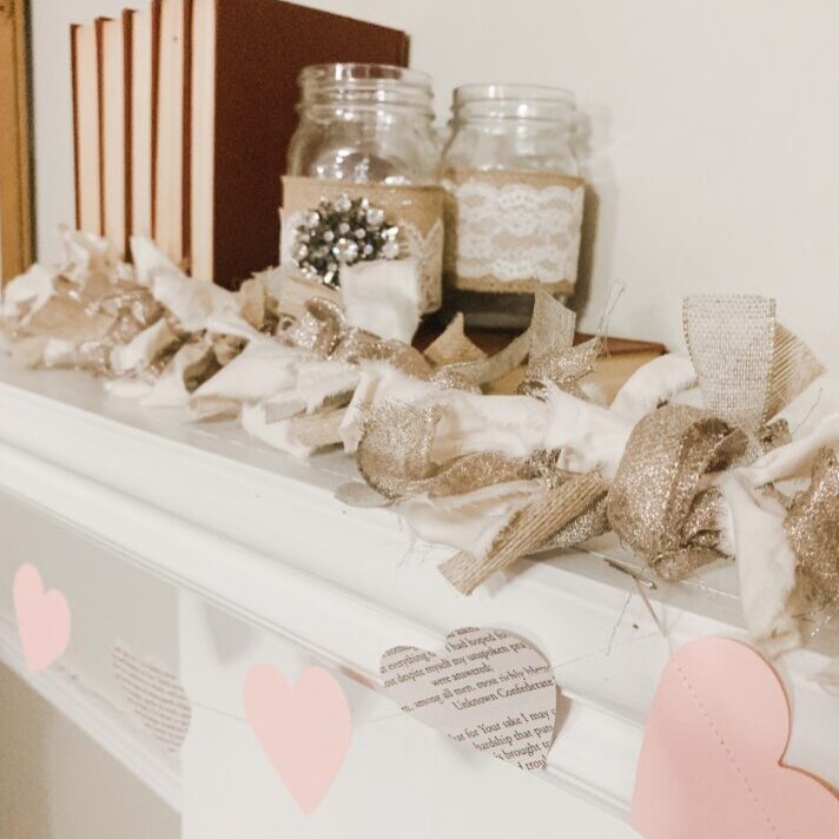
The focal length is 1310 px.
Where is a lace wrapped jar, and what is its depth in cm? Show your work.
Pixel: (364, 174)
Opposite edges: (355, 63), (421, 309)
Size in pixels = sqrt((421 - 355)**2 + (309 - 63)**2) = 255 px
True size ~ 15.7 cm
Depth = focal length * true size / size in pixels = 1310 * 15.7 / 255 = 80.7 cm
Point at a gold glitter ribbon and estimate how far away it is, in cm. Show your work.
Pixel: (673, 488)
Opposite edges: (658, 574), (688, 405)
Size in pixels = sqrt((688 - 658)**2 + (574 - 405)**2) = 172 px
True size ~ 6.8 cm
Depth = focal length * true size / size in pixels = 1310 * 6.8 / 172 = 51.8 cm
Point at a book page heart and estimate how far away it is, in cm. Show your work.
Pixel: (480, 693)
Opposite edges: (382, 656), (555, 722)
Size in pixels = sqrt((555 - 382)**2 + (722 - 656)**2) = 185 px
True size ~ 8.1 cm
Depth = focal length * true size / size in pixels = 1310 * 8.1 / 185 = 57.4 cm
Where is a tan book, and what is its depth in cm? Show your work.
Pixel: (118, 126)
Opposite edges: (114, 19), (123, 256)
Size in pixels = sqrt((123 - 114)**2 + (256 - 19)**2) = 237 px
True size ~ 17.9 cm
Depth = focal length * true size / size in pixels = 1310 * 17.9 / 237 = 98.9 cm
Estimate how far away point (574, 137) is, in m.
0.821
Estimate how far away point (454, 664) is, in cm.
57.2
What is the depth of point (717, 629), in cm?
49.6
